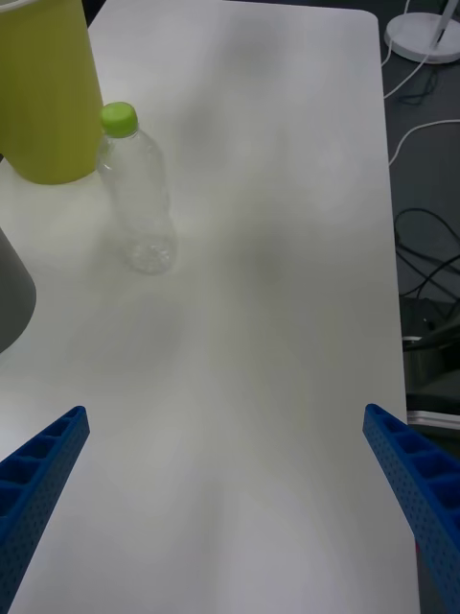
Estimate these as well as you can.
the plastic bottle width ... 60mm
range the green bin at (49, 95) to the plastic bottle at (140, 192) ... 211mm
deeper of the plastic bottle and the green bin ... the green bin
